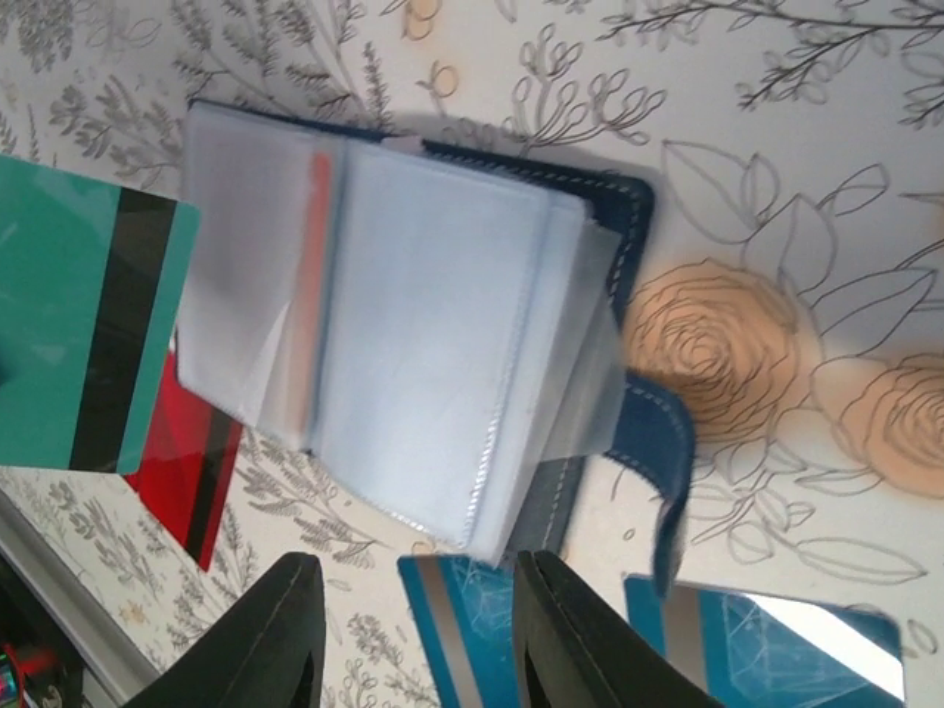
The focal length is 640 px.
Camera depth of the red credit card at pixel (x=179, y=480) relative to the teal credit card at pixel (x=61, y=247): farther.
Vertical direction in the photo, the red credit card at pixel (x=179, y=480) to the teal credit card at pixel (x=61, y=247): up.
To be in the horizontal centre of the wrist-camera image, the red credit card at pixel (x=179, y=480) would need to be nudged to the right.
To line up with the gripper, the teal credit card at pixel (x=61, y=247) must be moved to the right in this image.
